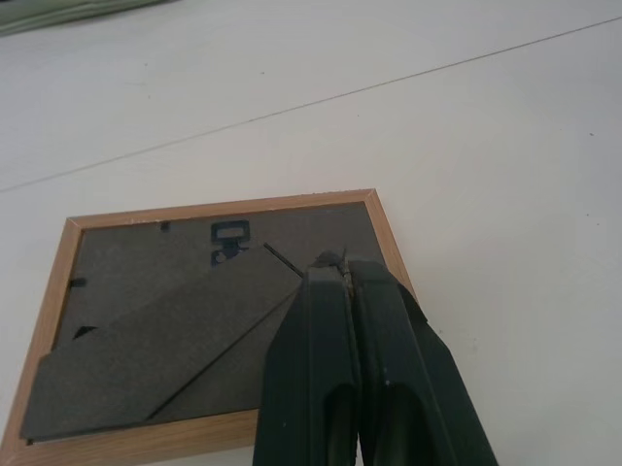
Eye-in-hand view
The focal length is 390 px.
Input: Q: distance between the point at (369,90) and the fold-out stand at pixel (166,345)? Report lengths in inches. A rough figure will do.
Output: ~10 in
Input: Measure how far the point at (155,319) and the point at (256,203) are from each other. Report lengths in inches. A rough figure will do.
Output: ~3 in
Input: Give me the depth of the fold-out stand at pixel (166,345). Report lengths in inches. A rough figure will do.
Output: ~6 in
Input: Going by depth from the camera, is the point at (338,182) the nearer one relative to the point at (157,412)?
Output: no
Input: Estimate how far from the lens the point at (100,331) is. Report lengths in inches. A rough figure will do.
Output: ~6 in
